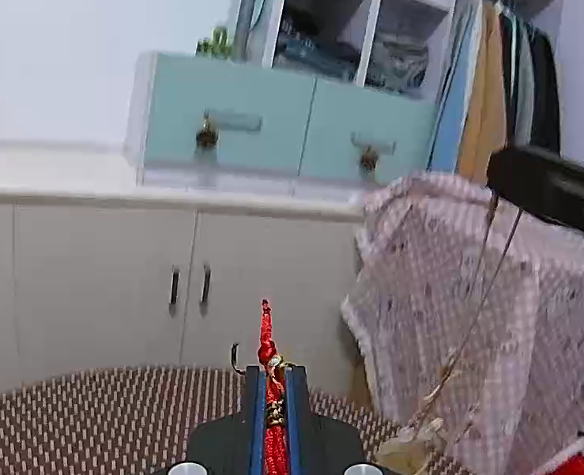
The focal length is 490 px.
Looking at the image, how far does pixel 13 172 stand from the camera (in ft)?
3.063

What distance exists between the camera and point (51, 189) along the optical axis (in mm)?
862

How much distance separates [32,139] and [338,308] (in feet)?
3.080

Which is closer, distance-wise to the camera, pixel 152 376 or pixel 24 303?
pixel 152 376

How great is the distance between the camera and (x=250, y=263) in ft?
3.489

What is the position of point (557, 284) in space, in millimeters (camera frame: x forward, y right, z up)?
(823, 501, -82)

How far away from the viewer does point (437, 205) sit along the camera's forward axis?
1069 mm

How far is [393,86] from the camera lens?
1226 millimetres

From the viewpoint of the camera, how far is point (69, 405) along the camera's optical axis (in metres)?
0.415

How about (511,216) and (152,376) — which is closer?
(152,376)

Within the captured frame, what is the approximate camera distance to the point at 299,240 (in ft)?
3.591

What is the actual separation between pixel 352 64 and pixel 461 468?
3.134 ft

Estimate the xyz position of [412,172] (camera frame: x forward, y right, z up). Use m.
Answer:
(1.248, 0.314, 0.171)

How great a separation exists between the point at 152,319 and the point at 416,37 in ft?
3.342

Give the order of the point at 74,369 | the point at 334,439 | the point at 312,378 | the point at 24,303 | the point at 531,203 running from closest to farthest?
the point at 334,439 → the point at 531,203 → the point at 24,303 → the point at 74,369 → the point at 312,378

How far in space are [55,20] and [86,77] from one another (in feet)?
0.614

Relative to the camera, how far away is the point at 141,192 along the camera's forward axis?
95.2cm

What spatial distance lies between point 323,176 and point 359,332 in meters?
0.393

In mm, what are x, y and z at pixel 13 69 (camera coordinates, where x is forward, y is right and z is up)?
(1104, -741, 462)

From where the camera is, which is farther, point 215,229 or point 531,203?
point 215,229

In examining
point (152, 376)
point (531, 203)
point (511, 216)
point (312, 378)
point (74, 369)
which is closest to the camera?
point (531, 203)

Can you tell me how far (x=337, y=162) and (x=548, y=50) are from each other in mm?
787

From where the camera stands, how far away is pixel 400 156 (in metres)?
1.227
